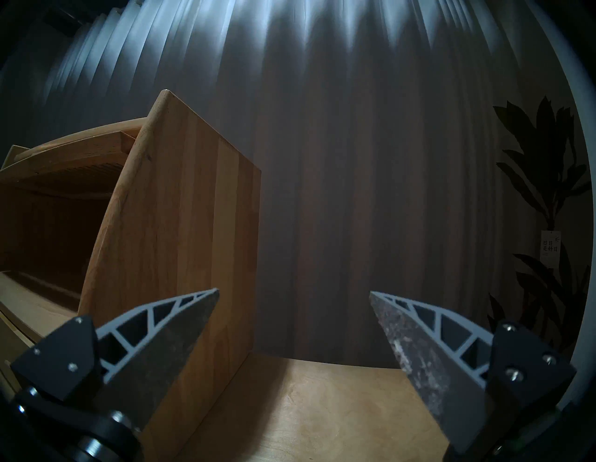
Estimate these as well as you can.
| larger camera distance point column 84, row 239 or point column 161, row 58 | point column 161, row 58 |
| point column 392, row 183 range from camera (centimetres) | 91.8 |
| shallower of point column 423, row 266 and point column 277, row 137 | point column 423, row 266 |
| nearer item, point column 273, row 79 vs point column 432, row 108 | point column 432, row 108 |
